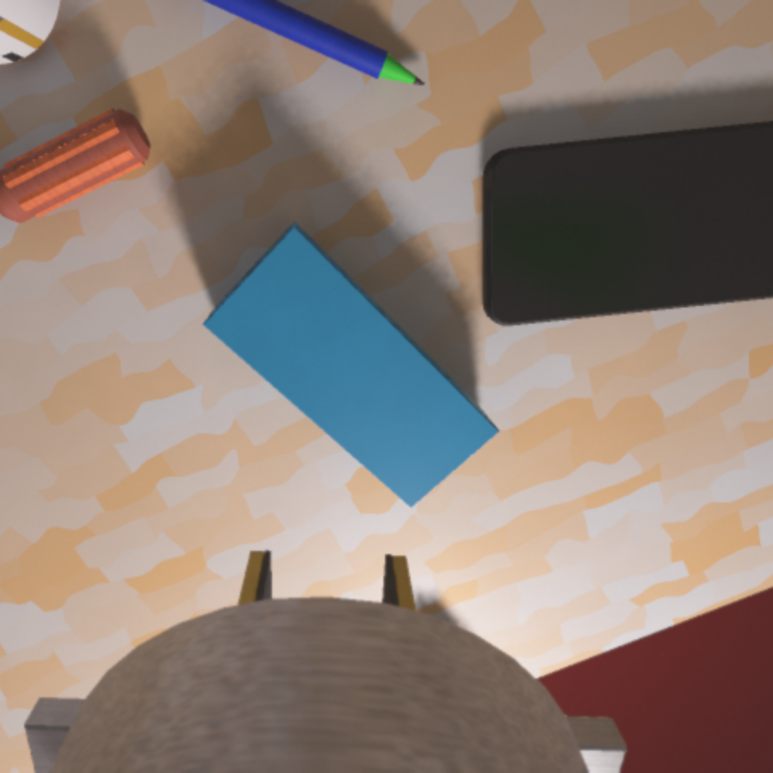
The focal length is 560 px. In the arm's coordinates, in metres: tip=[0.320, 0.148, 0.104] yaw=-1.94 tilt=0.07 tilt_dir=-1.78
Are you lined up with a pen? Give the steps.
Pen: pixel (319, 37)
Where the gripper would land: (314, 406)
Offset right in the image ≈ -0.002 m
Offset up in the image ≈ 0.141 m
Image right, in the arm's axes = (cos(yaw), sin(yaw)) = (cos(-1.94), sin(-1.94)) = (-0.361, -0.933)
Image up, in the arm's axes = (-sin(yaw), cos(yaw)) = (0.933, -0.361)
Move = offset right × image right + offset up × image up = -0.002 × (-0.361, -0.933) + 0.141 × (0.933, -0.361) = (0.132, -0.049) m
Target = tip + move = (0.320, 0.148) + (0.132, -0.049) = (0.452, 0.099) m
Length of the move = √(0.132² + (-0.049)²) = 0.141 m
Lined up (within 0.02 m)? 0.141 ≥ 0.02, so no
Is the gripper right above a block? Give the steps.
Block: pixel (350, 367)
Where the gripper would land: (314, 406)
Offset right in the image ≈ 0.012 m
Offset up in the image ≈ 0.027 m
Image right, in the arm's axes = (cos(yaw), sin(yaw)) = (cos(-1.94), sin(-1.94)) = (-0.361, -0.933)
Image up, in the arm's axes = (-sin(yaw), cos(yaw)) = (0.933, -0.361)
Move = offset right × image right + offset up × image up = 0.012 × (-0.361, -0.933) + 0.027 × (0.933, -0.361) = (0.021, -0.021) m
Target = tip + move = (0.320, 0.148) + (0.021, -0.021) = (0.341, 0.127) m
Length of the move = √(0.021² + (-0.021)²) = 0.030 m
Lined up (within 0.02 m)? 0.030 ≥ 0.02, so no
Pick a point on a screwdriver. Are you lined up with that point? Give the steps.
Screwdriver: pixel (39, 181)
Where the gripper would land: (314, 406)
Offset right in the image ≈ -0.099 m
Offset up in the image ≈ 0.092 m
Image right, in the arm's axes = (cos(yaw), sin(yaw)) = (cos(-1.94), sin(-1.94)) = (-0.361, -0.933)
Image up, in the arm's axes = (-sin(yaw), cos(yaw)) = (0.933, -0.361)
Move = offset right × image right + offset up × image up = -0.099 × (-0.361, -0.933) + 0.092 × (0.933, -0.361) = (0.122, 0.059) m
Target = tip + move = (0.320, 0.148) + (0.122, 0.059) = (0.442, 0.207) m
Length of the move = √(0.122² + 0.059²) = 0.136 m
Lined up (within 0.02 m)? 0.136 ≥ 0.02, so no
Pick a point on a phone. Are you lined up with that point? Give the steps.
Phone: pixel (659, 219)
Where the gripper would land: (314, 406)
Offset right in the image ≈ 0.134 m
Offset up in the image ≈ 0.083 m
Image right, in the arm's axes = (cos(yaw), sin(yaw)) = (cos(-1.94), sin(-1.94)) = (-0.361, -0.933)
Image up, in the arm's axes = (-sin(yaw), cos(yaw)) = (0.933, -0.361)
Move = offset right × image right + offset up × image up = 0.134 × (-0.361, -0.933) + 0.083 × (0.933, -0.361) = (0.029, -0.155) m
Target = tip + move = (0.320, 0.148) + (0.029, -0.155) = (0.349, -0.007) m
Length of the move = √(0.029² + (-0.155)²) = 0.158 m
Lined up (within 0.02 m)? 0.158 ≥ 0.02, so no
